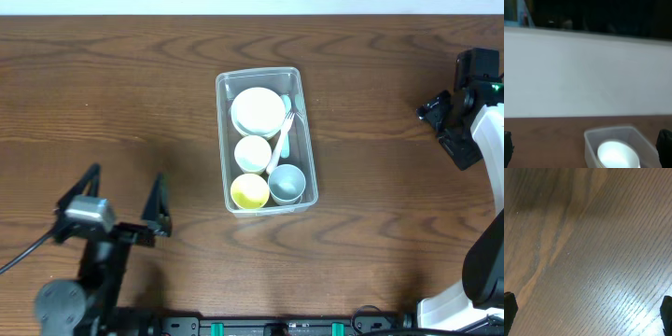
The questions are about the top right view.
the white wall at column 570, row 74 distance to camera (inches)	24.5
the white bowl at column 616, row 154 distance to camera (inches)	18.7
the spot at column 629, row 101 distance to camera (inches)	29.1
the spot at column 636, row 20 distance to camera (inches)	24.7
the spot at column 592, row 152 distance to camera (inches)	15.4
the spot at column 669, row 49 distance to camera (inches)	26.8
viewer distance to the spot at column 635, row 60 (inches)	26.2
more remote of the spot at column 600, row 153 and the spot at column 528, row 37	spot at column 528, row 37
